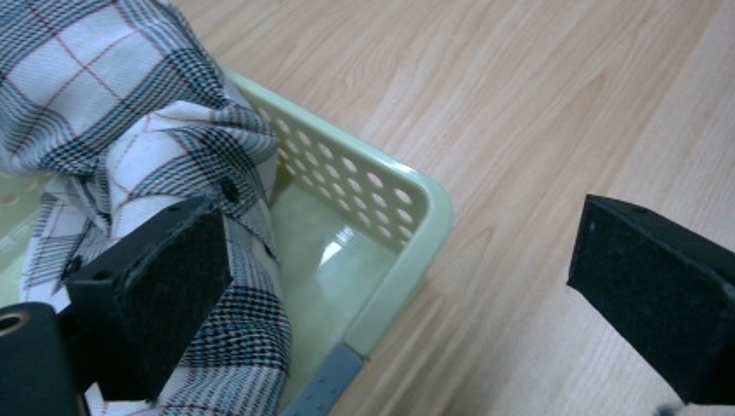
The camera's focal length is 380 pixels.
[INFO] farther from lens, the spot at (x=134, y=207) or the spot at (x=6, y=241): spot at (x=6, y=241)
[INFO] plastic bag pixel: not found
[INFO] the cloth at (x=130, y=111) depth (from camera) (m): 0.18
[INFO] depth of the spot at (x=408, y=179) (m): 0.14
